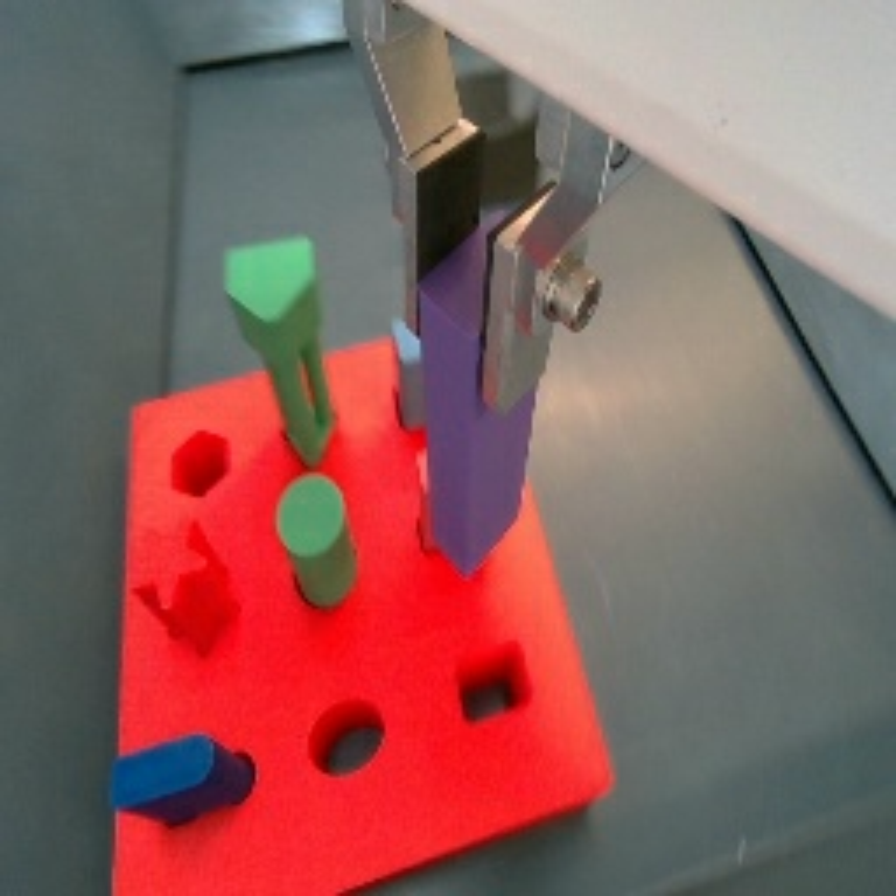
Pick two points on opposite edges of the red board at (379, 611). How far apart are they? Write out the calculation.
Real size ≈ 22.7 cm
Edge pixels: (123, 677), (550, 567)
Size in the image = √((550 − 123)² + (677 − 567)²) = 441 px
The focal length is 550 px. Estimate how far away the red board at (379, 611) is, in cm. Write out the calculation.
Distance from the camera = focal length × real size ÷ size in the image = 550 × 22.7 ÷ 441 = 28.3 cm
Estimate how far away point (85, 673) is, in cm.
29.7
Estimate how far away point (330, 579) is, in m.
0.27
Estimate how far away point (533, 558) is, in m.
0.31
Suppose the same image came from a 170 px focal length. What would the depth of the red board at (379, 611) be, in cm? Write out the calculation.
Distance from the camera = focal length × real size ÷ size in the image = 170 × 22.7 ÷ 441 = 8.8 cm
